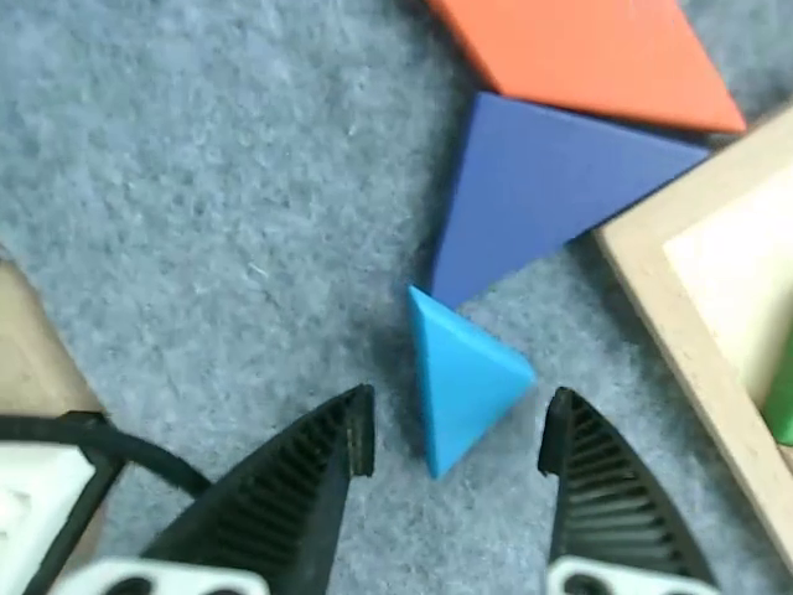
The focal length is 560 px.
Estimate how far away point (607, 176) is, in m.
0.109
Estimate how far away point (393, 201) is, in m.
0.119
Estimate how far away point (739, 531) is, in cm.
13.4
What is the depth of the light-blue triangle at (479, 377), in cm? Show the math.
True span ≈ 2.5 cm
Edges: (416, 383), (533, 372)
Span in pixels = √((533 − 416)² + (383 − 372)²) = 118 px
Distance from the camera = focal length × true span ÷ span in pixels = 560 × 2.5 ÷ 118 = 11.9 cm
